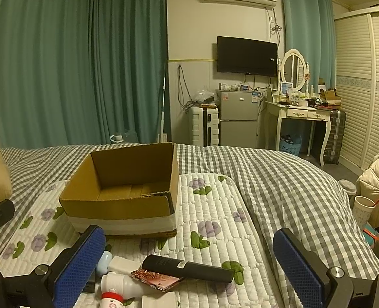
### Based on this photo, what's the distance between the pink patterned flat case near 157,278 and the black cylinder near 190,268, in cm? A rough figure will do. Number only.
5

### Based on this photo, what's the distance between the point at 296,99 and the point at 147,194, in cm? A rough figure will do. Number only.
214

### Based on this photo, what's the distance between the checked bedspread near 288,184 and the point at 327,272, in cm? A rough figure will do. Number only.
40

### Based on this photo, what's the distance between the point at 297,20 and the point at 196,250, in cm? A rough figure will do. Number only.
279

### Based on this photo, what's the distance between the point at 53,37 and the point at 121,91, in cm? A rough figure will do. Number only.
116

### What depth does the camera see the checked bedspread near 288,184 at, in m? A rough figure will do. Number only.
0.42

